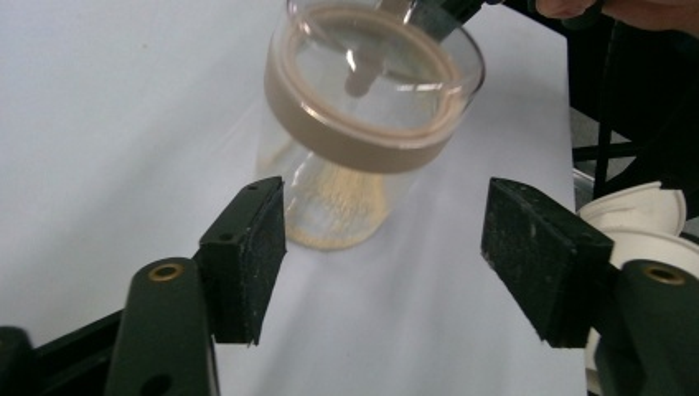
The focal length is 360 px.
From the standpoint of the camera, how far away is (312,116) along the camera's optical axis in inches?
4.53

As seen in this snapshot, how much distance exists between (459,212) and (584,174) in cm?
128.9

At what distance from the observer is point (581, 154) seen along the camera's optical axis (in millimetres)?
1232

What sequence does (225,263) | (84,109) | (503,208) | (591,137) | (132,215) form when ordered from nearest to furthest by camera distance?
1. (225,263)
2. (503,208)
3. (132,215)
4. (84,109)
5. (591,137)

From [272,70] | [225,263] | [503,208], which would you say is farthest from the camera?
[272,70]

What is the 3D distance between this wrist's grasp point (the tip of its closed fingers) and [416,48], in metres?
0.083

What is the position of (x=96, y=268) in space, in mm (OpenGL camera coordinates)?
(-113, -31, -158)

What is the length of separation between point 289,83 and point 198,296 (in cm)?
8.0

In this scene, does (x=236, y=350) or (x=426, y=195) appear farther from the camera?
(x=426, y=195)

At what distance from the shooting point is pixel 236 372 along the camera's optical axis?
154 mm

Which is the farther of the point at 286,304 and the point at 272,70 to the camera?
the point at 286,304

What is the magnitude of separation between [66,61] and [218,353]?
0.625 ft

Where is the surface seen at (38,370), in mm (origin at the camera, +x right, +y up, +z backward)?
(-47, -26, -54)

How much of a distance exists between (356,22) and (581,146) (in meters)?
1.491

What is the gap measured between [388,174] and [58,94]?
0.194 meters

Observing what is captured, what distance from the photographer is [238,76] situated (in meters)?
0.240

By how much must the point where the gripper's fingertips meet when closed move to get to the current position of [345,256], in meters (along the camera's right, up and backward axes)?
(-0.012, -0.030, -0.085)

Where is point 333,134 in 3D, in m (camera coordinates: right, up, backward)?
(-0.005, 0.021, -0.115)

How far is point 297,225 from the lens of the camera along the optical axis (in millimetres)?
191

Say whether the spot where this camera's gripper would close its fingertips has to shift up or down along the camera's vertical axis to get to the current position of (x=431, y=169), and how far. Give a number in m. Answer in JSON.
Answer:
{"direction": "up", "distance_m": 0.022}

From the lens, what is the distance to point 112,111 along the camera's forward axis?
7.87 inches

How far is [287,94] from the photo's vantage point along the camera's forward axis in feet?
0.388

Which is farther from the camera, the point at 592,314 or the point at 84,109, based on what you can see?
the point at 84,109

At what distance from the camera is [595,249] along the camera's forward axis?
68mm

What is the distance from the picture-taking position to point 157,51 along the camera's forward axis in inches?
9.09

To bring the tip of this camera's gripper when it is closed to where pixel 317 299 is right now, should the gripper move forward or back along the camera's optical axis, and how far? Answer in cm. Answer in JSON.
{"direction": "forward", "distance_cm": 6.9}
